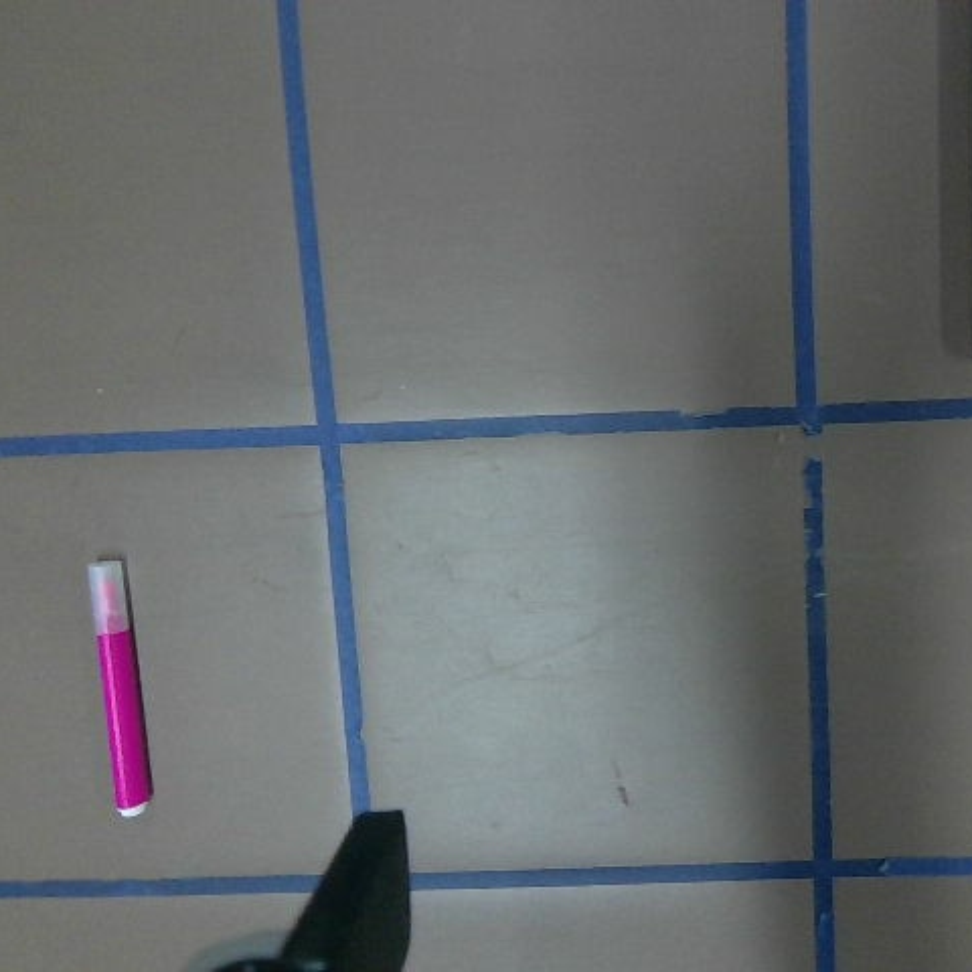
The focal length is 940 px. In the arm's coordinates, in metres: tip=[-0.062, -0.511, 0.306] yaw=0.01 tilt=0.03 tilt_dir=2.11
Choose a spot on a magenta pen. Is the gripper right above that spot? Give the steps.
Magenta pen: at (120, 683)
Going straight down, the gripper lands at: (655, 550)
Gap right in the image ~ -0.276 m
Gap up in the image ~ -0.061 m
Image right, in the arm's axes = (cos(yaw), sin(yaw)) = (cos(0.01), sin(0.01)) = (1.000, 0.010)
Image up, in the arm's axes = (-sin(yaw), cos(yaw)) = (-0.010, 1.000)
Move = gap right * image right + gap up * image up = -0.276 * (1.000, 0.010) + (-0.061) * (-0.010, 1.000) = (-0.275, -0.064) m
Target = tip + move = (-0.062, -0.511) + (-0.275, -0.064) = (-0.337, -0.575) m
Distance to move = sqrt((-0.275)**2 + (-0.064)**2) = 0.282 m
Lined up (within 0.02 m)? 0.282 >= 0.02, so no
